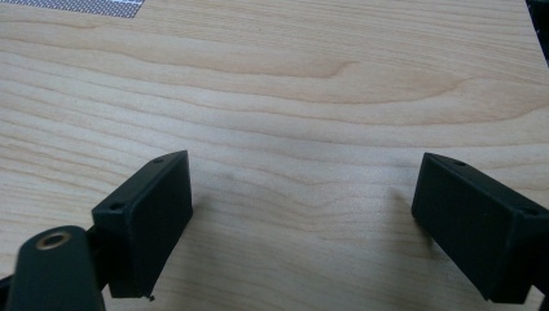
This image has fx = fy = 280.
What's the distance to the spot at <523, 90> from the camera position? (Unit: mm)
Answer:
163 millimetres
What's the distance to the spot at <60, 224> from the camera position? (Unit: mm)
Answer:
134 millimetres
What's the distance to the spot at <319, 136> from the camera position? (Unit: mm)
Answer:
152 millimetres
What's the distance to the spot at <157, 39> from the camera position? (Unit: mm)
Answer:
183 millimetres
